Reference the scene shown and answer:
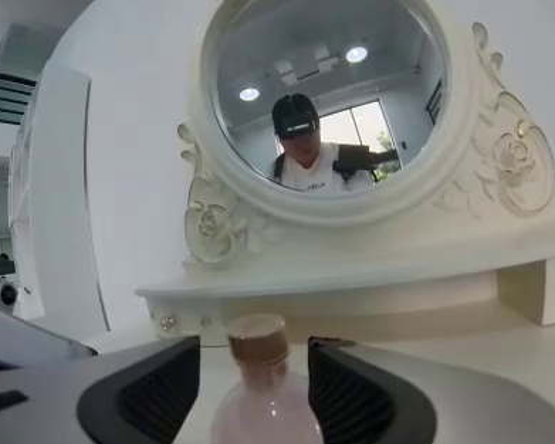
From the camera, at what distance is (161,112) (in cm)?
48.6

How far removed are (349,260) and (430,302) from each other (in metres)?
0.136

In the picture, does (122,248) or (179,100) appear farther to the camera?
(122,248)

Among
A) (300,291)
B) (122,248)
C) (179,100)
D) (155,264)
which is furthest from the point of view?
(122,248)

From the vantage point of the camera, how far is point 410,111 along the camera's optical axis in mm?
302

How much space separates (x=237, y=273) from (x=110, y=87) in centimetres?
92.1

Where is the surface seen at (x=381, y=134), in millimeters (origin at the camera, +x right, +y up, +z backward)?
(167, 141, -321)

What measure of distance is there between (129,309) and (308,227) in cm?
68.7

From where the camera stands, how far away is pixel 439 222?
10.53 inches

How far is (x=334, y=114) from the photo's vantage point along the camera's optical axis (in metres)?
0.350

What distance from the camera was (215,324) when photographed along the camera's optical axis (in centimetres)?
26.8

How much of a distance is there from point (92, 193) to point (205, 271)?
28.11 inches

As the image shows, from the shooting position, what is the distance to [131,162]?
0.556 m

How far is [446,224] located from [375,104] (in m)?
0.217

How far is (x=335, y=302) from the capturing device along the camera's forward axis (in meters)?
0.313

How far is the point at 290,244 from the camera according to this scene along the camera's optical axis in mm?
348

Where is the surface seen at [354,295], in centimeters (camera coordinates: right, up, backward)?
(11.6, -10.8, -30.4)

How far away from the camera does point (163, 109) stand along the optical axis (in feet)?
1.580

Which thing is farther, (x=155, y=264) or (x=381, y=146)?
(x=155, y=264)

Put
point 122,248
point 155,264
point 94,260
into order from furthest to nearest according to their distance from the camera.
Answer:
point 94,260 → point 122,248 → point 155,264

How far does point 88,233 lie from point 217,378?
909 mm

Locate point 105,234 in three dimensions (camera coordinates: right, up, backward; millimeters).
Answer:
(-637, -41, -653)

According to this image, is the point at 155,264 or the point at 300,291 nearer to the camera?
the point at 300,291
